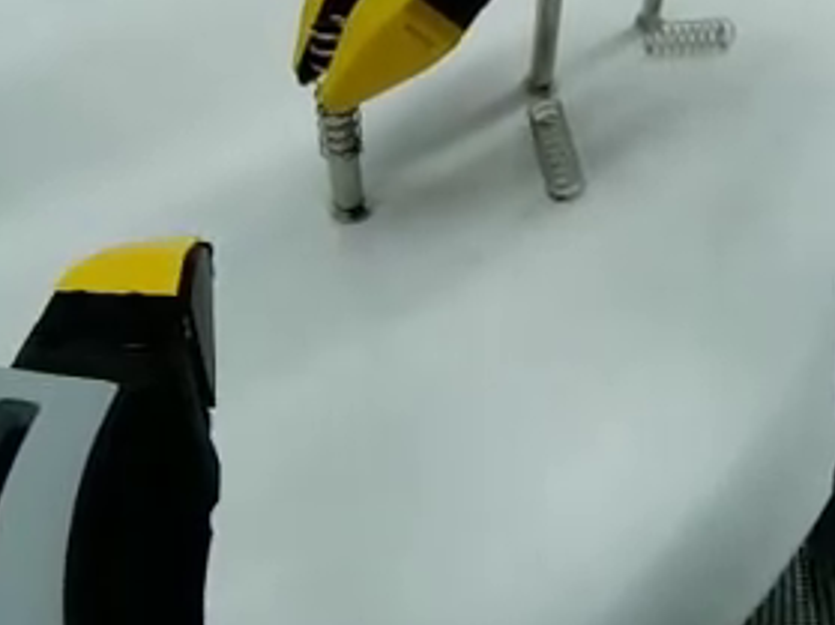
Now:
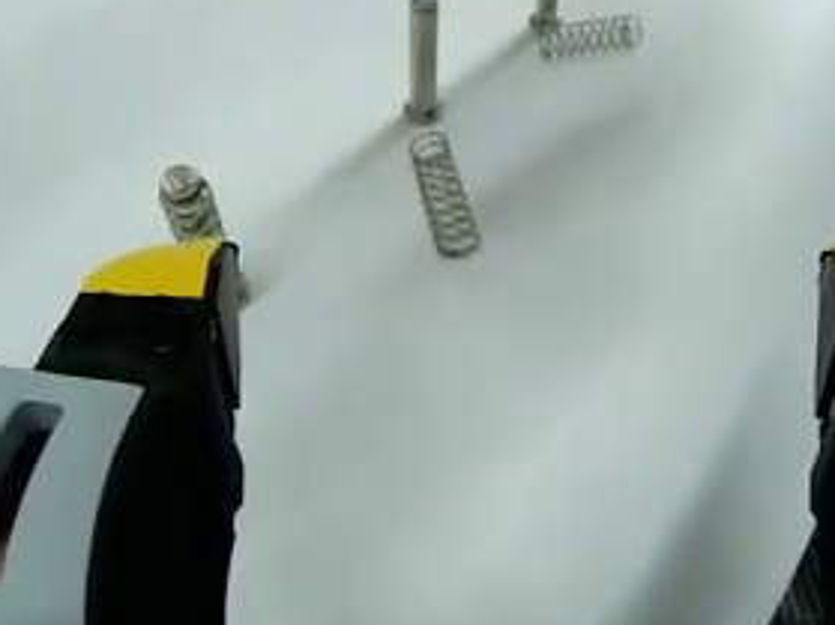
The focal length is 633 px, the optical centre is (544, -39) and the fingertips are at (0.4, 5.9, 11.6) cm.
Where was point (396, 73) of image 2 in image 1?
[517, 53]
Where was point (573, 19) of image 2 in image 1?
[674, 19]
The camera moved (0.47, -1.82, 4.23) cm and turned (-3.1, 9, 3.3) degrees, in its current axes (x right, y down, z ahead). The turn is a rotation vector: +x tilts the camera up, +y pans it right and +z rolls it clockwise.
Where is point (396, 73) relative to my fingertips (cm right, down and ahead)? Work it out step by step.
In image 1: (517, 53)
Lens distortion: small
With the camera's turn undone = (517, 53) rotated by (3.1, -9, -3.3) degrees = (421, 24)
Disparity in y = 24 - 73 = -49 px
Pixels from centre = 24 - (-39) = 63 px
Depth = (focal length * move down - pixels from centre * move ahead) / disparity = (633 * (-1.82) - 63 * 4.23) / (-49) = (-1152.06 - 266.49) / (-49) = -1418.55 / (-49) = 28.9 cm
Right of the camera: about -7.0 cm
Down from the camera: about 5.3 cm
From the fingertips = (right, down, depth) - fingertips = (-7.0, 5.3, 28.9) - (0.4, 5.9, 11.6) = (-7.4, -0.6, 17.3) cm
Would closing now pinch that exact spot? no
